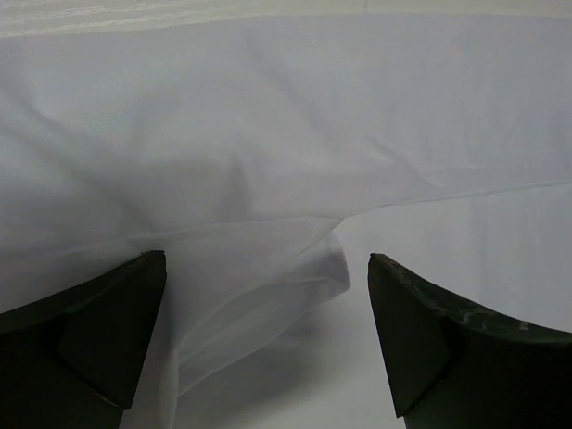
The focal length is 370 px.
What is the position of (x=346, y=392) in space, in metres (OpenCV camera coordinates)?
(0.033, 0.097, 0.196)

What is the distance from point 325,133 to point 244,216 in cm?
5.8

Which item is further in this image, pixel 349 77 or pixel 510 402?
pixel 349 77

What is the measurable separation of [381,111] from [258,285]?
11.1 centimetres

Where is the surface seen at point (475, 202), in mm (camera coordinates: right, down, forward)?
(116, -7, 225)

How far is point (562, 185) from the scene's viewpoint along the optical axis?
0.848 ft

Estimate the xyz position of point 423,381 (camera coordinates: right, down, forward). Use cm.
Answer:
(3.5, 4.2, 9.2)

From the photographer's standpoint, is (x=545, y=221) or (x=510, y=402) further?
(x=545, y=221)

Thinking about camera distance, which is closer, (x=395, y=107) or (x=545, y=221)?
(x=395, y=107)

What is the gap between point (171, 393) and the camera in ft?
0.508

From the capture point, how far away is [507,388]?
59mm

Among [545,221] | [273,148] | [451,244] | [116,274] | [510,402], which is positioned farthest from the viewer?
[545,221]

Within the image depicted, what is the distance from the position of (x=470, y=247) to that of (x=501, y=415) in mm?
179

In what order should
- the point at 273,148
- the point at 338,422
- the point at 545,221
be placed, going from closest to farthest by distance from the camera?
1. the point at 273,148
2. the point at 338,422
3. the point at 545,221

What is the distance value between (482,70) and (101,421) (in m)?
0.255

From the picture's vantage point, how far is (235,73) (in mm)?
163

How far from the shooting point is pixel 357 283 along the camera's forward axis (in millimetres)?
194

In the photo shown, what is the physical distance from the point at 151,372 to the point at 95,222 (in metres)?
0.067

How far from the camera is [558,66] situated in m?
0.250

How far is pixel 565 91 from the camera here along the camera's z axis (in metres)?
0.254

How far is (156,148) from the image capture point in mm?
151

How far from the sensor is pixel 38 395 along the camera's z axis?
7.2cm
